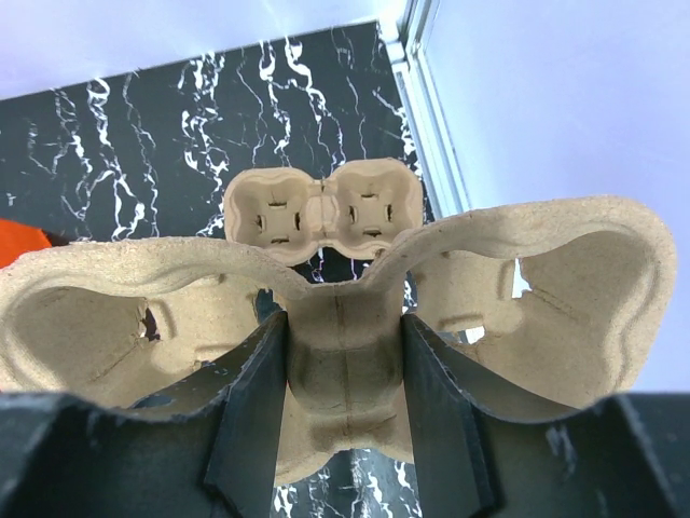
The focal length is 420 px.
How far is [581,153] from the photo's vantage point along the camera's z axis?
0.32 m

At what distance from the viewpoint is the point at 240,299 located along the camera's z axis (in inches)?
6.05

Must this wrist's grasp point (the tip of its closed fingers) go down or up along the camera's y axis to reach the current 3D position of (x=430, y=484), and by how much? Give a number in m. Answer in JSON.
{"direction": "down", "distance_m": 0.029}

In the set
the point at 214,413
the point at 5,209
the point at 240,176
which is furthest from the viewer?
the point at 5,209

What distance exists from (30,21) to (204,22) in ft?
0.57

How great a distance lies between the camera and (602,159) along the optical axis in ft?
0.99

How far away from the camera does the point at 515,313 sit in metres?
0.17

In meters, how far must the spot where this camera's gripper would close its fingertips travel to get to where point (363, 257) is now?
0.32

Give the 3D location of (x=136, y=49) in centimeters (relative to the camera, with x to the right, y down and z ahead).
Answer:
(-26.0, -26.1, 50.9)

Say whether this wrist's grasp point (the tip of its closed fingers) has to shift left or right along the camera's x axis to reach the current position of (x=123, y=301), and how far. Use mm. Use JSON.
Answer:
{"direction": "left", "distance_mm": 80}

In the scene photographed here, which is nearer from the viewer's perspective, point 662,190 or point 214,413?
point 214,413

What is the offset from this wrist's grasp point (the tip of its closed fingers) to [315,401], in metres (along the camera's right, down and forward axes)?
(-0.009, 0.024, -0.016)

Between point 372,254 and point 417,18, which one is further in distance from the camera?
point 417,18

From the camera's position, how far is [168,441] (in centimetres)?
4.9

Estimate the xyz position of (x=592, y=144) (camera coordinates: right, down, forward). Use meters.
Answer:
(0.179, -0.088, 0.307)

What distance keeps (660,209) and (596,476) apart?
28.8cm

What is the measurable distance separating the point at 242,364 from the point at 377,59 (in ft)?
1.80

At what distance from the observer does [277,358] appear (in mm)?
119

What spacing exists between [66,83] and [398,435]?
2.020 feet

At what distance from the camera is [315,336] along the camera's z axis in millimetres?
125

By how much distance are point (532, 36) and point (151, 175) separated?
446 millimetres

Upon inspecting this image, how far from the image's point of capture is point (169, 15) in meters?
0.47

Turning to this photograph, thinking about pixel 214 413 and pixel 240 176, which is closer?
pixel 214 413

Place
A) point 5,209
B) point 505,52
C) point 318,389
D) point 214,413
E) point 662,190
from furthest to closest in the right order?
point 5,209 → point 505,52 → point 662,190 → point 318,389 → point 214,413

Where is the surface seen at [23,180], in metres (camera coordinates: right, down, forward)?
(-0.408, -0.104, 0.522)

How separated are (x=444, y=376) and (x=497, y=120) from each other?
0.41 m

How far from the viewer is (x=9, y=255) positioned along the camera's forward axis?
443 millimetres
